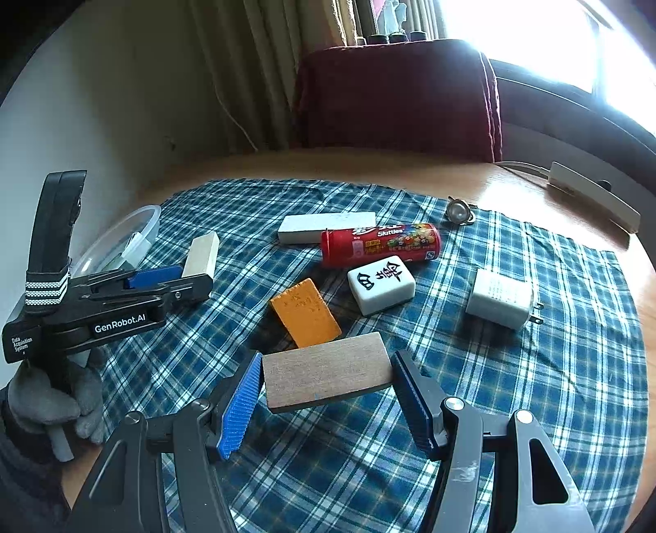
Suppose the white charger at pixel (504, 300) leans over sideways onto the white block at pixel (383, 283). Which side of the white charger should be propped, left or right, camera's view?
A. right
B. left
B. left
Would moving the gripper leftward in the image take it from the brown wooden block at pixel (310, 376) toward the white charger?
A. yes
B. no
B. no
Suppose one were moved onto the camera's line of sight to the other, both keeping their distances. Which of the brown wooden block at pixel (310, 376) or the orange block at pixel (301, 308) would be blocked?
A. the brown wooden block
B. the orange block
B. the orange block
